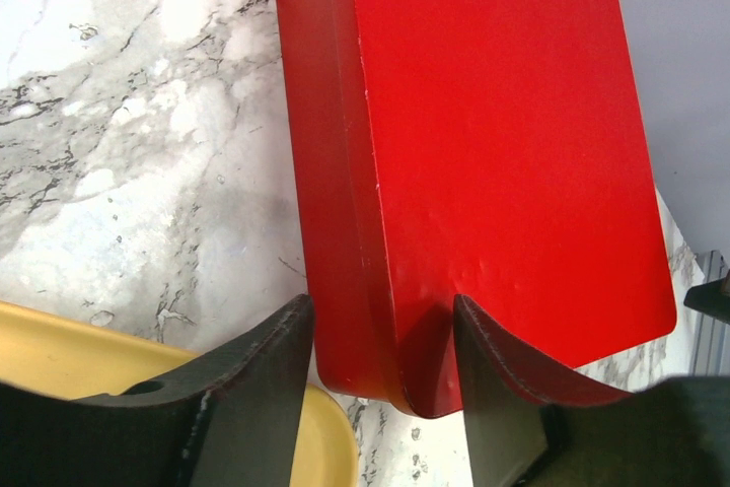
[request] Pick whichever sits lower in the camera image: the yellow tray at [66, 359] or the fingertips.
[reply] The yellow tray at [66, 359].
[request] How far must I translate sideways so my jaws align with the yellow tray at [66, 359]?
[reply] 3.8 inches to the left.
